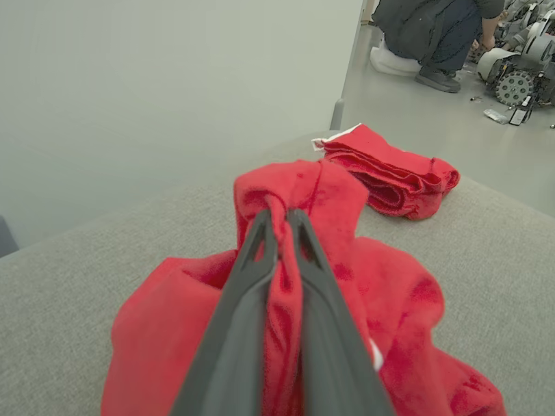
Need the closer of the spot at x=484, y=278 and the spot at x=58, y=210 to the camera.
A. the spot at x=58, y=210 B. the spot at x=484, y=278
B
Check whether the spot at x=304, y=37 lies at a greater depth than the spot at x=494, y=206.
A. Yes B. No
A
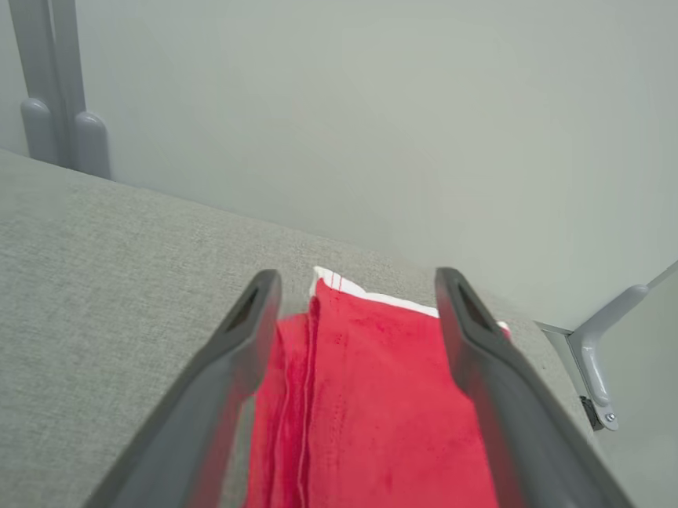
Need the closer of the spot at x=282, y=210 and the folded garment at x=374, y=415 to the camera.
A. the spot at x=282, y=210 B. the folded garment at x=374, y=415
B
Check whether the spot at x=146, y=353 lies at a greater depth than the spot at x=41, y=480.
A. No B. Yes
B
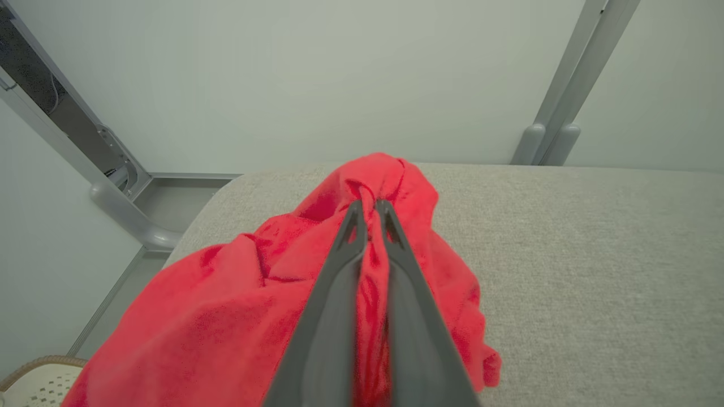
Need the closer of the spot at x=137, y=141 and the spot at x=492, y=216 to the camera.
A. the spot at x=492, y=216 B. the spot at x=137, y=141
A
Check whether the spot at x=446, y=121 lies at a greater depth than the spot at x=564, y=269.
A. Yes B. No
A
